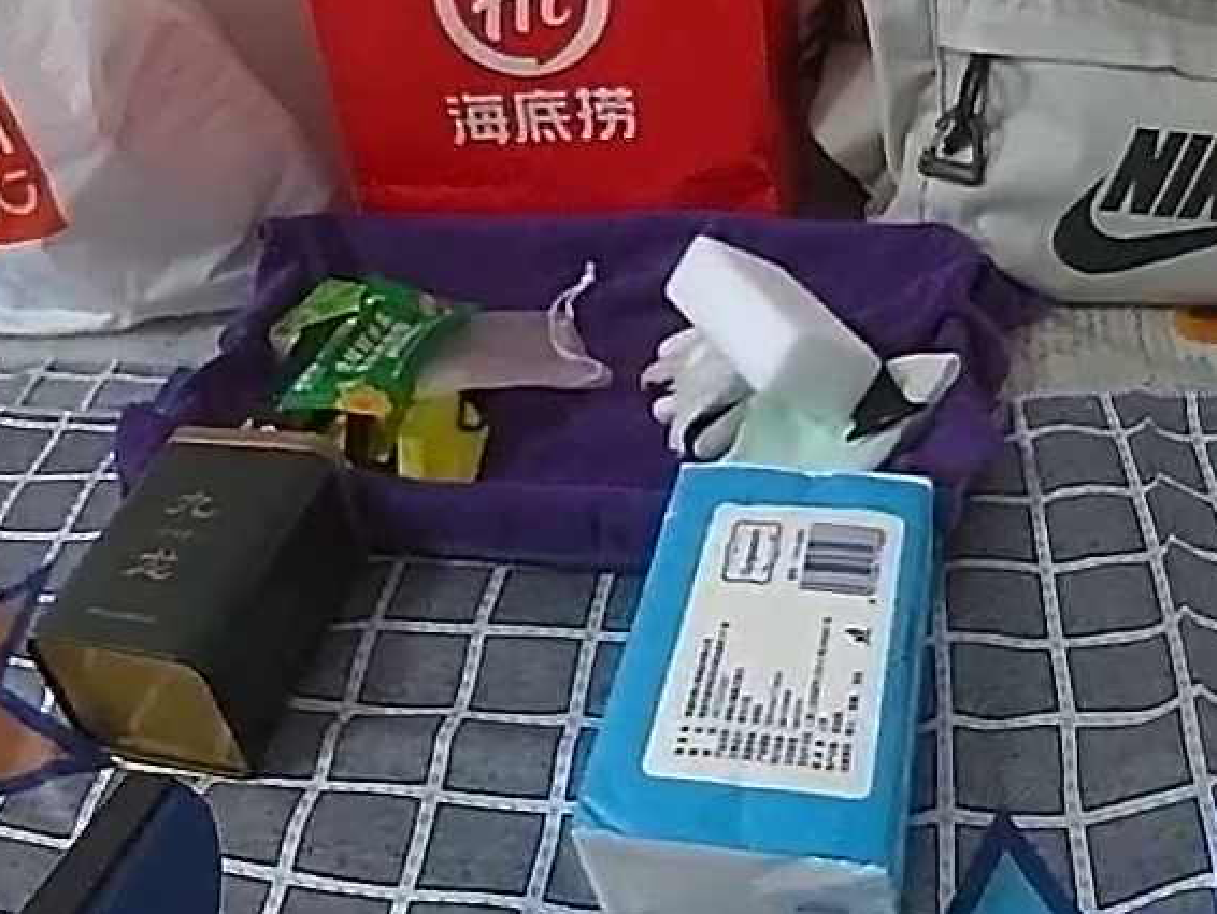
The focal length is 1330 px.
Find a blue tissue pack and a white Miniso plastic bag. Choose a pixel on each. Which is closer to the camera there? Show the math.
Blue tissue pack: at (749, 764), depth ≈ 36.2 cm
White Miniso plastic bag: at (78, 151), depth ≈ 57.3 cm
Depths: 36.2 < 57.3
Answer: blue tissue pack
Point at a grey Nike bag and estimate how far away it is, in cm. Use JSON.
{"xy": [1129, 112], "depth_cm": 57.7}
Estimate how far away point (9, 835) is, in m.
0.413
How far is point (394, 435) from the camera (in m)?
0.529
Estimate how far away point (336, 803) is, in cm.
42.3
